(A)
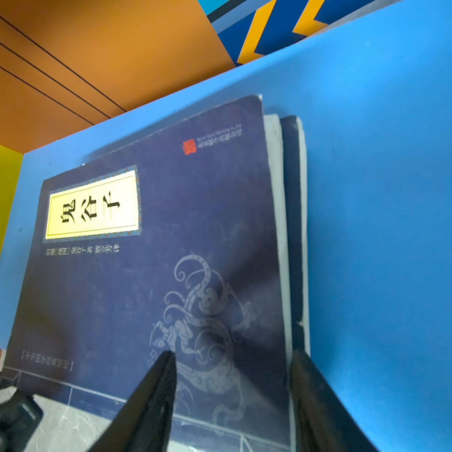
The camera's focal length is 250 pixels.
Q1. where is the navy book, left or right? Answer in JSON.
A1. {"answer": "left"}

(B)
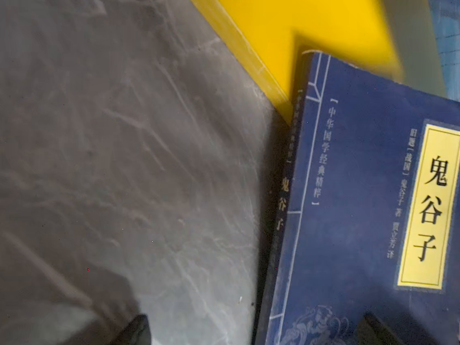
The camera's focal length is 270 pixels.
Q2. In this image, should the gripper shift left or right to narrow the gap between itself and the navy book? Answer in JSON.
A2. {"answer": "right"}

